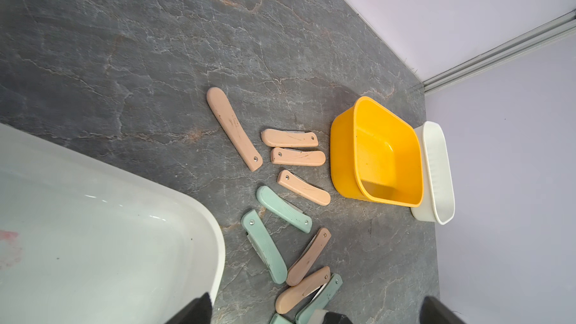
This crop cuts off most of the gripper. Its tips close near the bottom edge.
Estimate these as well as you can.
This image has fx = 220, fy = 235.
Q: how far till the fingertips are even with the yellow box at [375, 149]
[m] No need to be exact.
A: Approximately 0.40m.
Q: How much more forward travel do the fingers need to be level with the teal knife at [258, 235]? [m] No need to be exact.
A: About 0.15m, forward only.
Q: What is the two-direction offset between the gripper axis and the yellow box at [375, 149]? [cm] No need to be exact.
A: You'd move 15cm right and 6cm down.
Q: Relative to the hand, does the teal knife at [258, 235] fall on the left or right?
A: It's left for the teal knife at [258, 235].
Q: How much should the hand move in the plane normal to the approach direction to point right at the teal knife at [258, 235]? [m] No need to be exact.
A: The gripper should go 0.06m left and 0.08m down.
